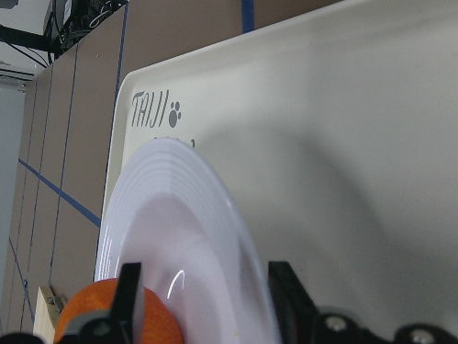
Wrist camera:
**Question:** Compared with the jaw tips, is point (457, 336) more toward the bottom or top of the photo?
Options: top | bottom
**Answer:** bottom

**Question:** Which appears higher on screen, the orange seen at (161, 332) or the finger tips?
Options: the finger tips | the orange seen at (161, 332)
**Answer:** the finger tips

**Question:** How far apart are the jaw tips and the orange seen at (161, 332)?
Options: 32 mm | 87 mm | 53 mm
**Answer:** 87 mm

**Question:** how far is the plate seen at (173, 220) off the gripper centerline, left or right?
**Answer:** Left: 11 mm

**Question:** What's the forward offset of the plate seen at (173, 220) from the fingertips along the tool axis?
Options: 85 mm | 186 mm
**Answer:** 85 mm

